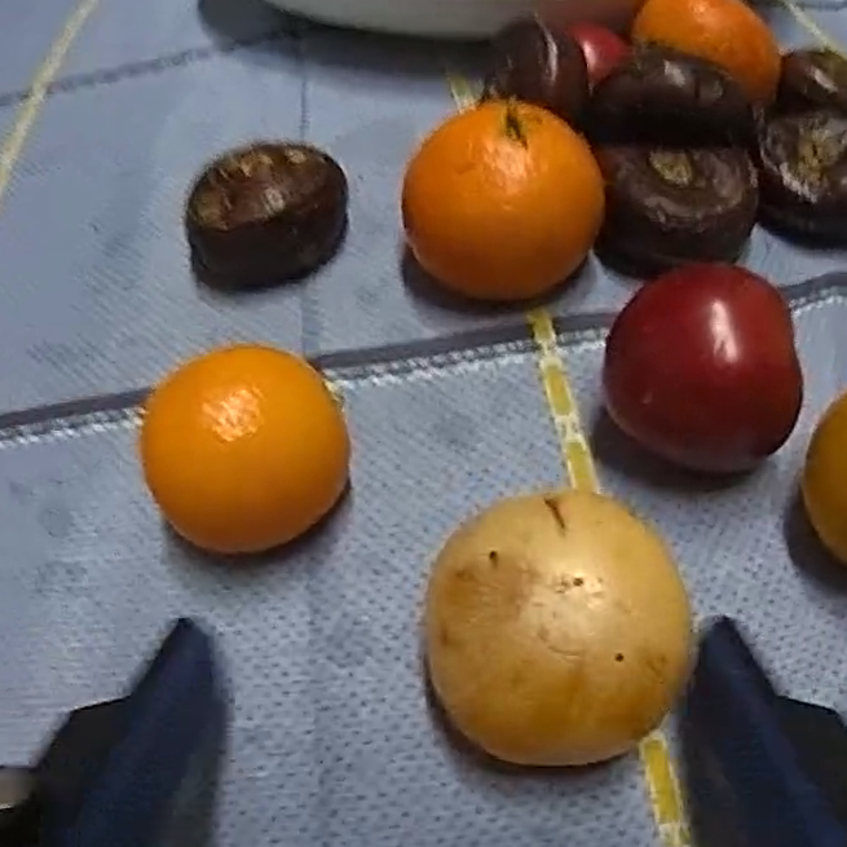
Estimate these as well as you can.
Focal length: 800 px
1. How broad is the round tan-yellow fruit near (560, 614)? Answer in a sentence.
The span of the round tan-yellow fruit near (560, 614) from edge to edge is 39 mm.
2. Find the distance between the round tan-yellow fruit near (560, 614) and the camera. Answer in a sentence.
The round tan-yellow fruit near (560, 614) sits 104 mm from the camera.
